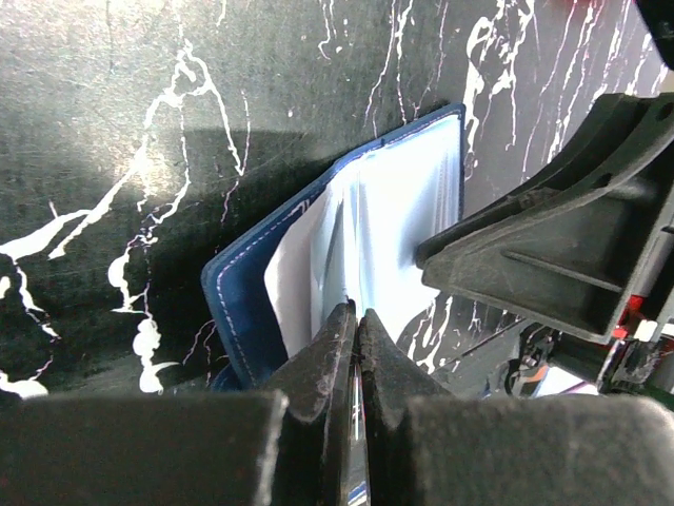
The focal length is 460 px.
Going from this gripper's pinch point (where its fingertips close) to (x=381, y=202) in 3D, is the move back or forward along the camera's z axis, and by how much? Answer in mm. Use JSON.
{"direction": "forward", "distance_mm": 43}

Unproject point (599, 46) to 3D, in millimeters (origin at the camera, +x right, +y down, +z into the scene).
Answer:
(191, -150, 319)

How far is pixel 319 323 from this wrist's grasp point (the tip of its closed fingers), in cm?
2.6

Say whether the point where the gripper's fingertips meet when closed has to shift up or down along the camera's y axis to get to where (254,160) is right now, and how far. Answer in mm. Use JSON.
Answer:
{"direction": "up", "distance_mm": 50}

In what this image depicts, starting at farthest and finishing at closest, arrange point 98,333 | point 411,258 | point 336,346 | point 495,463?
1. point 411,258
2. point 98,333
3. point 336,346
4. point 495,463

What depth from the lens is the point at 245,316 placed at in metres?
0.15

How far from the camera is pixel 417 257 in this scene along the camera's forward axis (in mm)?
213

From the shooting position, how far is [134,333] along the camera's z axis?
14.4 cm

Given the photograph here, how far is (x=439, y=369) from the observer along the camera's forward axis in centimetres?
32.0

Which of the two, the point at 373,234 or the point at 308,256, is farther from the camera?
the point at 373,234

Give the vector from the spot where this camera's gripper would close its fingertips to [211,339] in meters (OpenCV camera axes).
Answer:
(-0.051, 0.012, 0.017)

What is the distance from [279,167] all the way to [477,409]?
13.7 cm

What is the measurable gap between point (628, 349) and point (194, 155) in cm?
46.5

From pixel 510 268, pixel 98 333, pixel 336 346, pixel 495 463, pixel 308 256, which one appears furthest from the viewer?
pixel 510 268

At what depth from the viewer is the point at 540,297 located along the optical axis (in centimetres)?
18.9

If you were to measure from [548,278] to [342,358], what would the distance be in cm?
12.5

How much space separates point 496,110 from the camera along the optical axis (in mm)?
249

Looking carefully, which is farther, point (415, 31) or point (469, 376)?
point (469, 376)

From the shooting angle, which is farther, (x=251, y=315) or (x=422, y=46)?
(x=422, y=46)

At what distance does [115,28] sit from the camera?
112mm

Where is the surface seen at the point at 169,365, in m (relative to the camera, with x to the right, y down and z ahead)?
(-0.057, 0.038, 0.157)

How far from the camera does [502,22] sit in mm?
224

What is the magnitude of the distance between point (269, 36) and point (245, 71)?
13 mm

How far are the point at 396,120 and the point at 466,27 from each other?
2.29 inches

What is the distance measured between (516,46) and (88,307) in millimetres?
237

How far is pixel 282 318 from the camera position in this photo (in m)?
0.16

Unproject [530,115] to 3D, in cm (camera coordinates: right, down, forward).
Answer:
(12.2, -8.7, 28.0)
